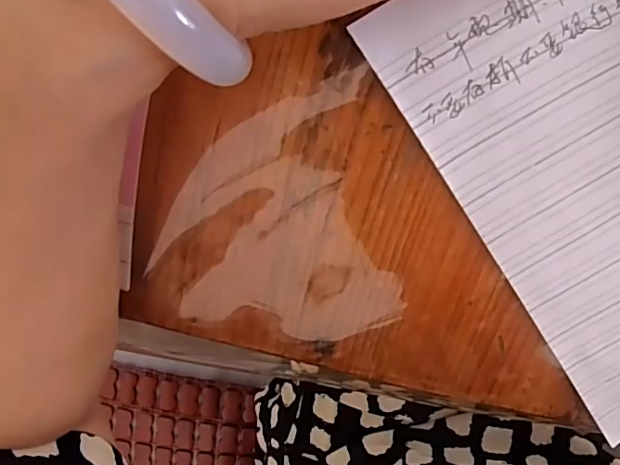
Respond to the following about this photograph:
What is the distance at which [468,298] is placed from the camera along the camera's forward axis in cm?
19.0

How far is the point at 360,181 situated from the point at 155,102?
7.5cm

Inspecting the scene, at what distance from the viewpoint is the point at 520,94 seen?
0.533 feet

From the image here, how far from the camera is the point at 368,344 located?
0.203m

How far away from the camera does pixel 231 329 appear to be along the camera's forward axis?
0.694ft

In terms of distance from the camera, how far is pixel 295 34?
0.569ft

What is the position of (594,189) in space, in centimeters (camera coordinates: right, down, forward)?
(9.0, -1.6, 16.7)

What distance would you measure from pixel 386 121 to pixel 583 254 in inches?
3.12

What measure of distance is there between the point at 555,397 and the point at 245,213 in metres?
0.135

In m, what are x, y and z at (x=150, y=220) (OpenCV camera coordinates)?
(-0.058, -0.006, 0.201)

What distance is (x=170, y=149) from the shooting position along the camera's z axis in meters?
0.191

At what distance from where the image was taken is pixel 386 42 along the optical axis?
16.5 cm

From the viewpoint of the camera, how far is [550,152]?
0.167m

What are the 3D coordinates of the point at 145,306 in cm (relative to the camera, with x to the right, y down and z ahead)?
(-6.4, 2.6, 21.3)

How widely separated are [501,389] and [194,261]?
0.408 feet

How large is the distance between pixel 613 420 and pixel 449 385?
7.0 cm

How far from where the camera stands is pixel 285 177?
18.8cm
